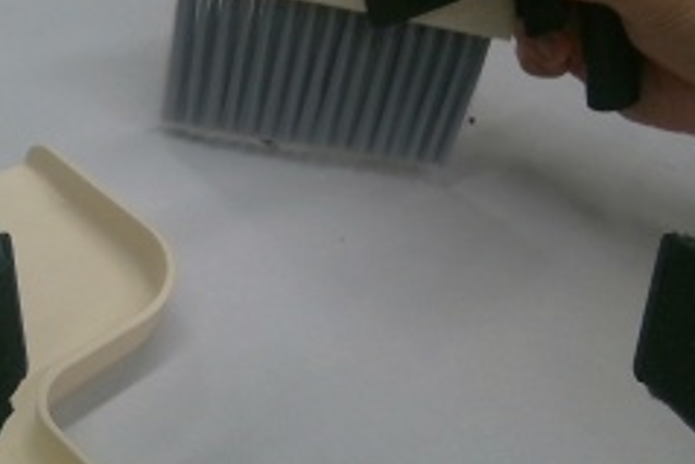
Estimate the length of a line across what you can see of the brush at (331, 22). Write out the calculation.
True size ≈ 14.5 cm
Edge pixels: (180, 4), (488, 41)
Apparent size = sqrt((488 - 180)^2 + (41 - 4)^2) = 310 px
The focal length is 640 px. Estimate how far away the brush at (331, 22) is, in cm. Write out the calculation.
Depth = focal length * true size / apparent size = 640 * 14.5 / 310 = 29.9 cm
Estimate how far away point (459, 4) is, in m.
0.283
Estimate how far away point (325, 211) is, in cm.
29.6
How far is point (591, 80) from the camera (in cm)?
31.0
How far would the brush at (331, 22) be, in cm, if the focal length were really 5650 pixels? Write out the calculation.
Depth = focal length * true size / apparent size = 5650 * 14.5 / 310 = 264.3 cm
